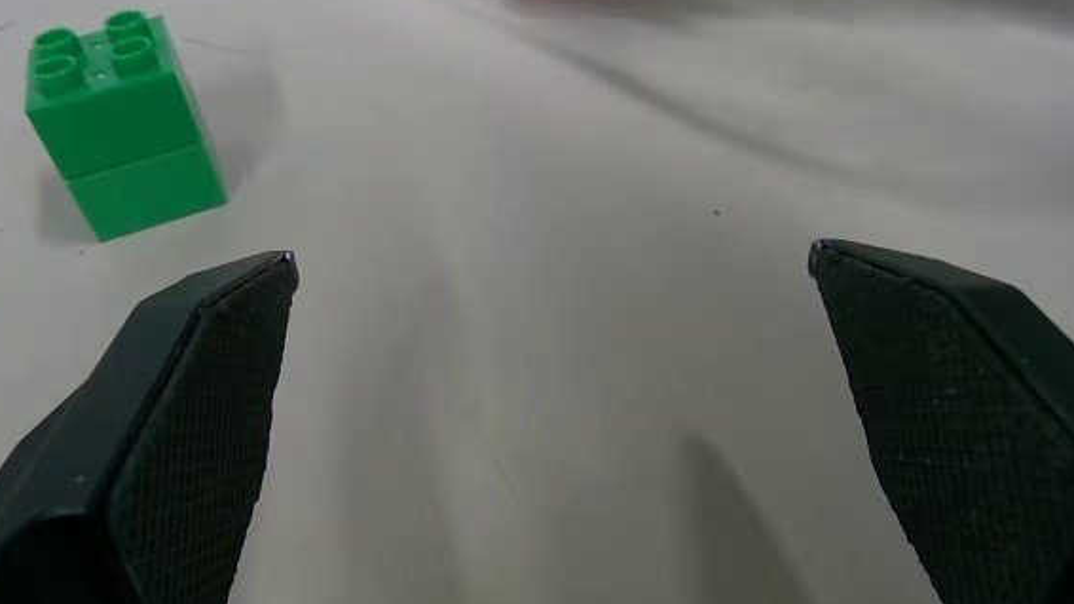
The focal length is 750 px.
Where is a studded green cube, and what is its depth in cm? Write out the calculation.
Position in the image: (112, 109)
Endpoints: (89, 35), (149, 225)
Apparent size = sqrt((149 - 89)^2 + (225 - 35)^2) = 199 px
Physical size ≈ 4.6 cm
Depth = focal length * physical size / apparent size = 750 * 4.6 / 199 = 17.3 cm
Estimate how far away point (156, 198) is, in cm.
17.7
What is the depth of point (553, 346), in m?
0.147
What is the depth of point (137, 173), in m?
0.170
